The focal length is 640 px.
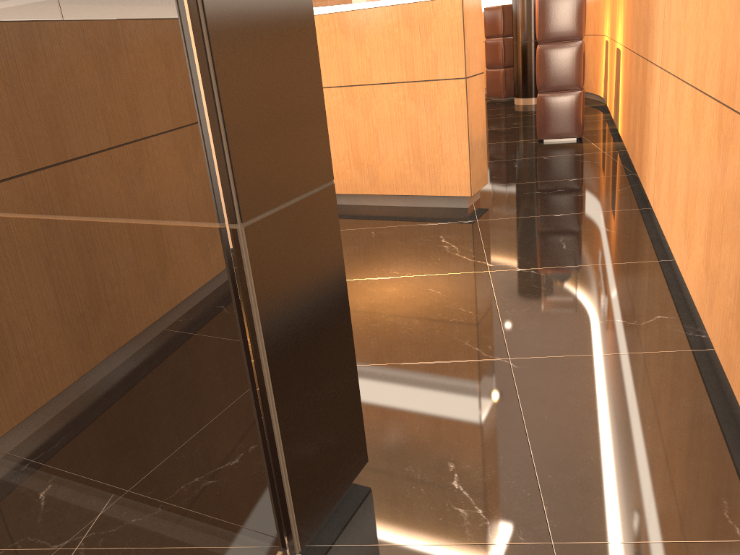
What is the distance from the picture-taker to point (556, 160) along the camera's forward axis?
600 centimetres

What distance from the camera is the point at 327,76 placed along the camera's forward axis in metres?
4.84

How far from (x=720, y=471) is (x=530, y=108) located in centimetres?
843

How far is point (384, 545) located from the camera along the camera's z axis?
5.63 feet

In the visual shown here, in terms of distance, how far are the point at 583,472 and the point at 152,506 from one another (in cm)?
131

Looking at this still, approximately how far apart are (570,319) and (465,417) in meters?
0.90

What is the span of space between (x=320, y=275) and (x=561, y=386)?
46.3 inches

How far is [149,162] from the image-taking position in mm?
1089

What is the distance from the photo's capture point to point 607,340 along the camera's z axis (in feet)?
8.73

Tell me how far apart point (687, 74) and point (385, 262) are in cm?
183

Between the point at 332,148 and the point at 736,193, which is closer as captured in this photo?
the point at 736,193

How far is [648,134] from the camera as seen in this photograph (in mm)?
4166

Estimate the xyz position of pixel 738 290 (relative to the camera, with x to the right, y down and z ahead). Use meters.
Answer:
(1.15, 0.04, 1.99)

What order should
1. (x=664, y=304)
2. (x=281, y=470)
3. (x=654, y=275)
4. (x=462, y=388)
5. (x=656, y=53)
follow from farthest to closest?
(x=656, y=53), (x=654, y=275), (x=664, y=304), (x=462, y=388), (x=281, y=470)

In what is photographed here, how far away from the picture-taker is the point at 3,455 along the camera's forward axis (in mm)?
808

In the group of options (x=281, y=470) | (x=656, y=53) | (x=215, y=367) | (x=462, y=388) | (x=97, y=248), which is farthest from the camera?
(x=656, y=53)

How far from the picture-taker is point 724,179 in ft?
7.14

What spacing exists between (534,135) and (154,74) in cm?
682

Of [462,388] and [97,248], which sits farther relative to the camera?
[462,388]

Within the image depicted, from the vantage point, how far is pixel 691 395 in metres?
2.22

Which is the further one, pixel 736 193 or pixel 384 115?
pixel 384 115

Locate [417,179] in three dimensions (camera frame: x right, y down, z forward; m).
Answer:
(0.36, -0.74, 4.81)

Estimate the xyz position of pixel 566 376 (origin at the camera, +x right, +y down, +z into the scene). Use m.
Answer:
(0.74, 0.38, 2.42)
